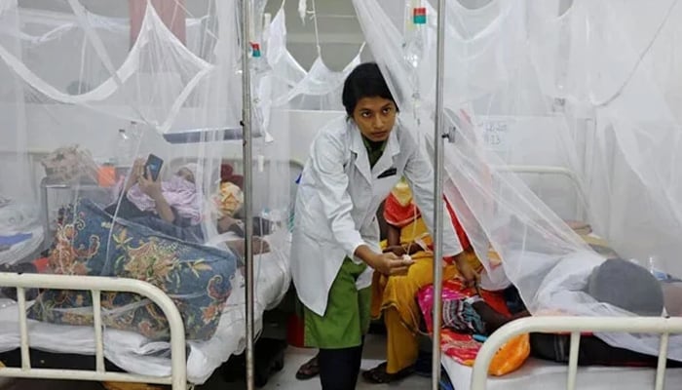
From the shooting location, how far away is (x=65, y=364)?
5.68 ft

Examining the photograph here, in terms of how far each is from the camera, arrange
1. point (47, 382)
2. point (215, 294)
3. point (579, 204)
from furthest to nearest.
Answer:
point (47, 382) > point (579, 204) > point (215, 294)

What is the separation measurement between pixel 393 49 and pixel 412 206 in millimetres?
1126

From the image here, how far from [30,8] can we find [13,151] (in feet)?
1.54

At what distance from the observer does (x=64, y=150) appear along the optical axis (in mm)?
2020

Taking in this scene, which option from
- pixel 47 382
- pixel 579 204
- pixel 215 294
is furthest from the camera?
pixel 47 382

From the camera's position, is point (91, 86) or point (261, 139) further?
point (261, 139)

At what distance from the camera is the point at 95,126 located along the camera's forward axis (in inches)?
80.4

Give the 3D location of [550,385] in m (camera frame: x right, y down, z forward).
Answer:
(0.53, 0.48, 1.58)

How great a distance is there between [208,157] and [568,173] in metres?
1.18

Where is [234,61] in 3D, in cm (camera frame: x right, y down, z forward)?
(-34, -42, 200)

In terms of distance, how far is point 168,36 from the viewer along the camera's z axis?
206 centimetres

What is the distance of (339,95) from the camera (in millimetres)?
3586

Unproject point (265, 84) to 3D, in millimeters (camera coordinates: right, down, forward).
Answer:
(-359, -525, 2984)

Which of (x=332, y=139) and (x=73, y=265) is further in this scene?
(x=332, y=139)

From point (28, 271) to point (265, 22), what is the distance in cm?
162

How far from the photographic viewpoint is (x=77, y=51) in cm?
201

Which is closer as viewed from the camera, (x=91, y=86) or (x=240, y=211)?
(x=91, y=86)

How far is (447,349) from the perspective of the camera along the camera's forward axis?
5.94 ft

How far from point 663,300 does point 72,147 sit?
1816 millimetres

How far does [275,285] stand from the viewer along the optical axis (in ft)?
8.36

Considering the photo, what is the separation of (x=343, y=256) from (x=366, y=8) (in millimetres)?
812

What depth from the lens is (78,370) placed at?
1.70 m
